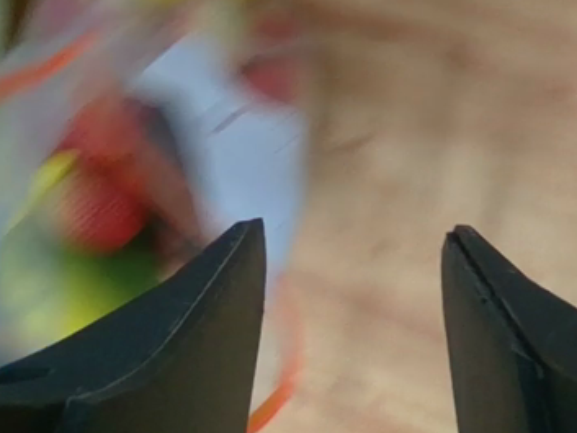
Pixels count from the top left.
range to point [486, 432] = 10.1 centimetres
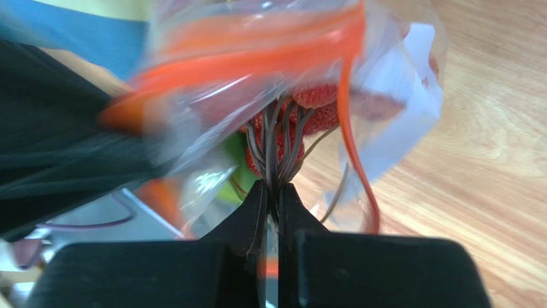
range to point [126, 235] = 55.4 centimetres
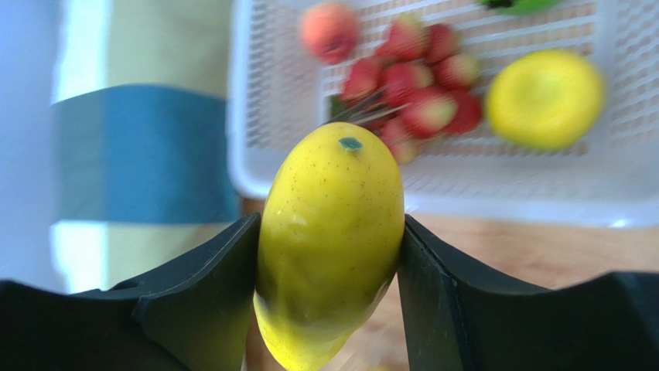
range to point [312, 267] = 10.8 centimetres
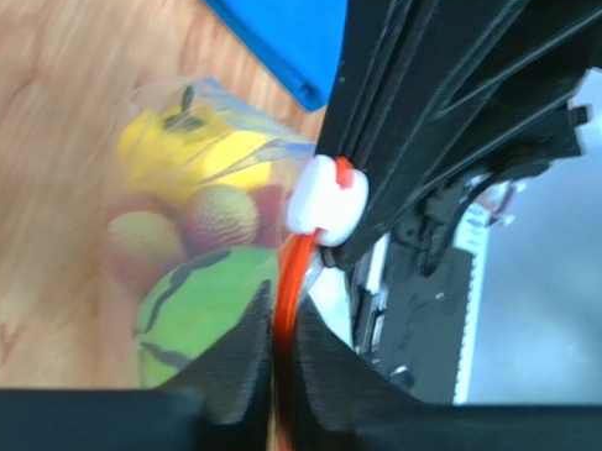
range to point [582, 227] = 62.9 centimetres
